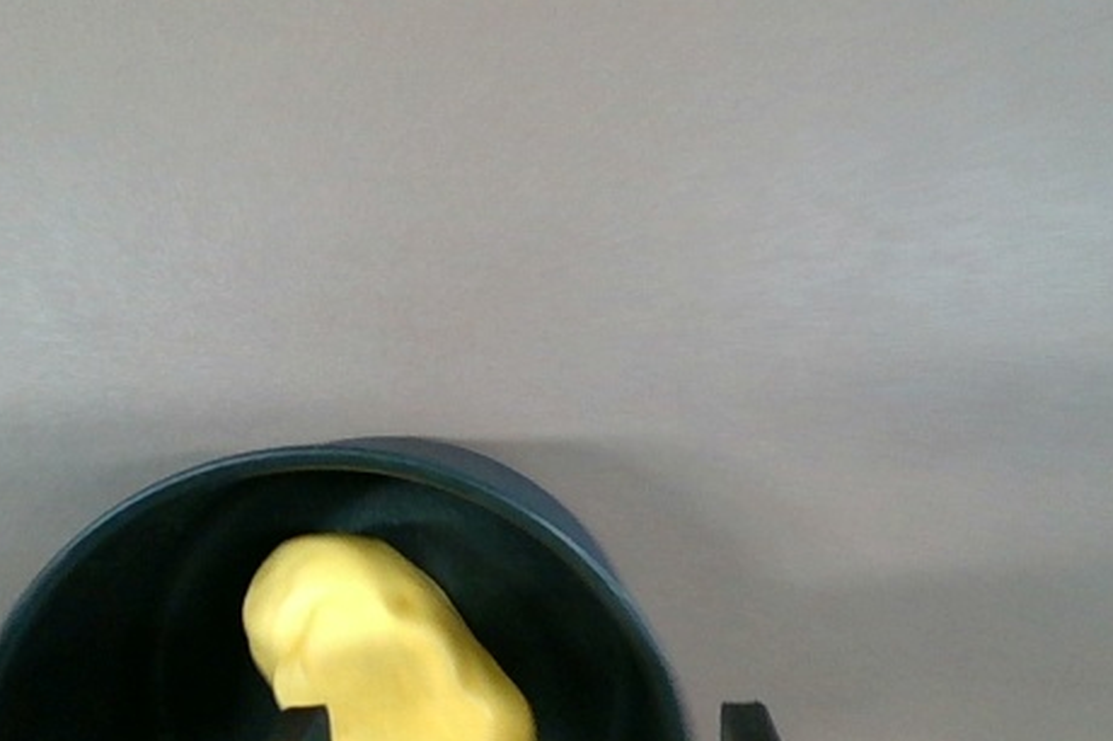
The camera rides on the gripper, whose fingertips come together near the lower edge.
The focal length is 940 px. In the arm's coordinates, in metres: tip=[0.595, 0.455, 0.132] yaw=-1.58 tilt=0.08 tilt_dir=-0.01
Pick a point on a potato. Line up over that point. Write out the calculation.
Potato: pixel (388, 679)
Spot straight below the gripper: (547, 575)
Error right in the image: about -0.042 m
Error up in the image: about -0.017 m
Image right, in the arm's axes = (cos(yaw), sin(yaw)) = (cos(-1.58), sin(-1.58)) = (-0.009, -1.000)
Image up, in the arm's axes = (-sin(yaw), cos(yaw)) = (1.000, -0.009)
Move = error right * image right + error up * image up = -0.042 * (-0.009, -1.000) + (-0.017) * (1.000, -0.009) = (-0.017, 0.042) m
Target = tip + move = (0.595, 0.455) + (-0.017, 0.042) = (0.578, 0.497) m
Distance to move = sqrt((-0.017)^2 + 0.042^2) = 0.045 m
Lined up before moving (within 0.02 m)? 0.045 >= 0.02, so no
